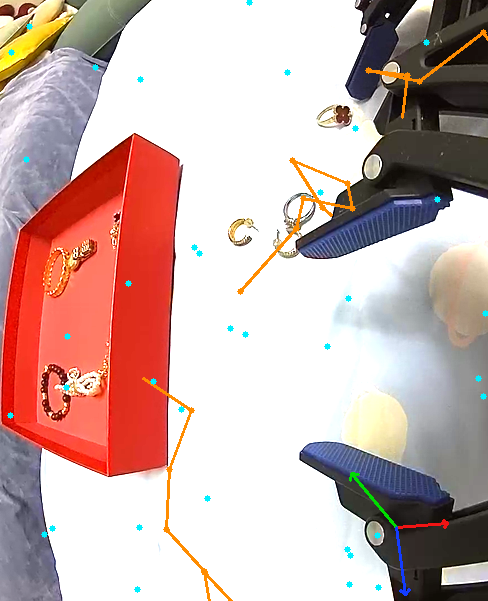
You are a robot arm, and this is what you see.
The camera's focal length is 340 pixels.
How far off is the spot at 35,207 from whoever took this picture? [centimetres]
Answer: 73.5
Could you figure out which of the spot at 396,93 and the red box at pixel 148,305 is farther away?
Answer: red box at pixel 148,305
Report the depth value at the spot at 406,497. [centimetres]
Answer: 6.5
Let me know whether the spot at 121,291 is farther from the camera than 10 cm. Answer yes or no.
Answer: Yes.
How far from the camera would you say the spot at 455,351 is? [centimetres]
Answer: 13.2
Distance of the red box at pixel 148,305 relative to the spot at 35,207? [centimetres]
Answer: 72.9
